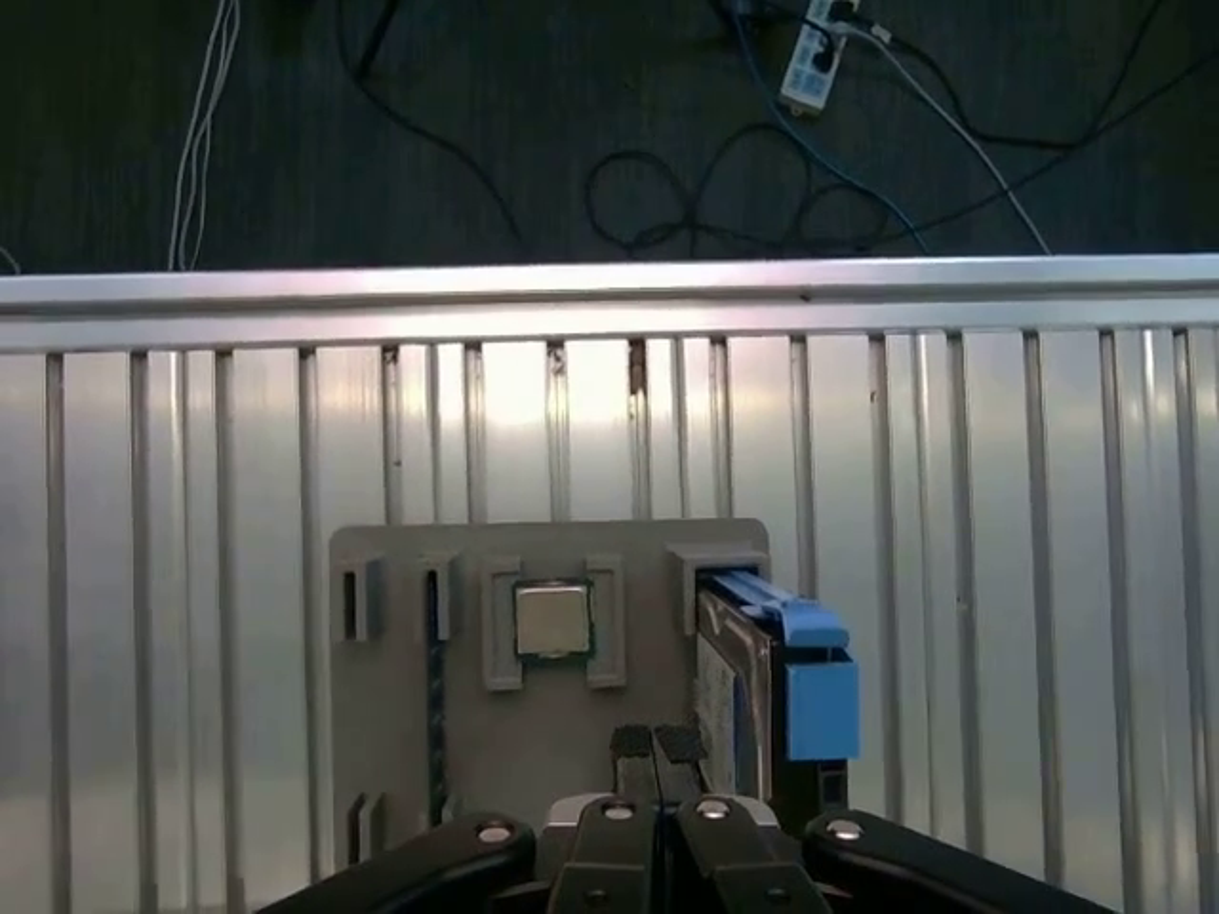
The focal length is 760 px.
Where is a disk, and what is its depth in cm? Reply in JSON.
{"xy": [730, 669], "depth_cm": 25.6}
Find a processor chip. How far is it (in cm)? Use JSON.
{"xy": [553, 621], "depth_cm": 34.4}
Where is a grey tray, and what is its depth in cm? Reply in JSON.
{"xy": [532, 755], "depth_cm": 35.3}
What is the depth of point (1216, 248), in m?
1.256
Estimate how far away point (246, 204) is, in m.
1.202
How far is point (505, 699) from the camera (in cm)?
35.3
